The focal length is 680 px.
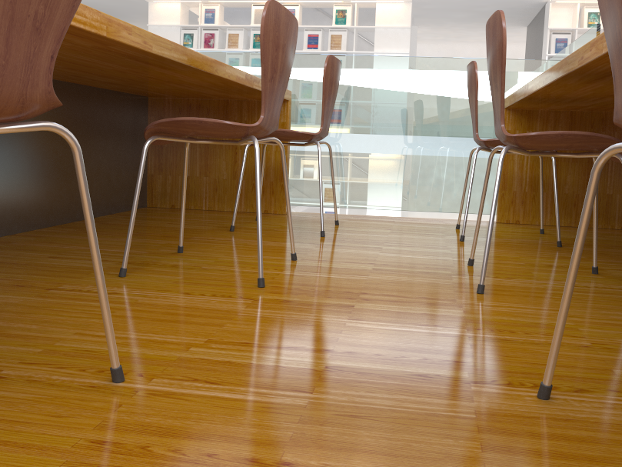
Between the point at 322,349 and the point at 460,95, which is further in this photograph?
the point at 460,95

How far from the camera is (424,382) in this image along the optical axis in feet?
3.38

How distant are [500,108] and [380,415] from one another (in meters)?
1.08

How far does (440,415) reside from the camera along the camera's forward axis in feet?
2.98

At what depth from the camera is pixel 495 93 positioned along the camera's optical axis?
1.76m

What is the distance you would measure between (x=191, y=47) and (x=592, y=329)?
29.0 feet

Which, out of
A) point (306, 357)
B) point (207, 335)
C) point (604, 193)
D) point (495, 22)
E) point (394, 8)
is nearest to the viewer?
point (306, 357)

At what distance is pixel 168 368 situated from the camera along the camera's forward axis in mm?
1052

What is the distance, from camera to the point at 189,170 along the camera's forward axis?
11.2 feet

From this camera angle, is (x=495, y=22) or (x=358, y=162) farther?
(x=358, y=162)

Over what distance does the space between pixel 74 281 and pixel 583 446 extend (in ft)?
4.03

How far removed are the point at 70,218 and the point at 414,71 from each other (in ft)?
5.78

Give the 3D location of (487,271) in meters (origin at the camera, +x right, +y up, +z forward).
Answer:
(0.52, -0.11, 2.00)

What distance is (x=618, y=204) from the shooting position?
3.24 m

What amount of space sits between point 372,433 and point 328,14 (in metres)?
11.0

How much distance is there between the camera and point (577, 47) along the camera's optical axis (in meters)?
5.38

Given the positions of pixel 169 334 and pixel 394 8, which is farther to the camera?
pixel 394 8

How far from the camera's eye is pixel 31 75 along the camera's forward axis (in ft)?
2.57

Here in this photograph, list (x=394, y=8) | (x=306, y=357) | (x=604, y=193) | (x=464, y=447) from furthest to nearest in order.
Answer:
(x=394, y=8) → (x=604, y=193) → (x=306, y=357) → (x=464, y=447)

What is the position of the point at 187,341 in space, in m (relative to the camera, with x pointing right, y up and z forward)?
(-0.22, -0.19, 1.19)

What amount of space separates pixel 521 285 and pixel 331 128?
1805 mm

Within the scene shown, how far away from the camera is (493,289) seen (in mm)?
1737

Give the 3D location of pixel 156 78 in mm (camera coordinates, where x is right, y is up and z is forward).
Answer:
(-533, 536, 2338)
